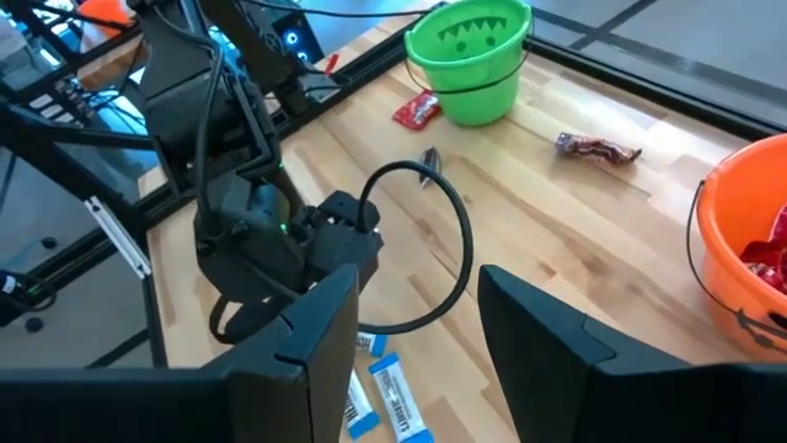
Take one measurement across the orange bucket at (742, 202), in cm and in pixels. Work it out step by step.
Real size ≈ 16.1 cm
Edges: (742, 150), (742, 347)
Size in the image = 347 − 150 = 197 px
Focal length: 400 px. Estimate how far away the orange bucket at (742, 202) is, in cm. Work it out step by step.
Distance = focal length × real size / size in the image = 400 × 16.1 / 197 = 32.7 cm
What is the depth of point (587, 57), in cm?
60.5
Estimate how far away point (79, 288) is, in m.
2.075
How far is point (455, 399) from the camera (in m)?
0.388
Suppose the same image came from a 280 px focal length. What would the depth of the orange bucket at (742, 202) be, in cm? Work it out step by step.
Distance = focal length × real size / size in the image = 280 × 16.1 / 197 = 22.9 cm
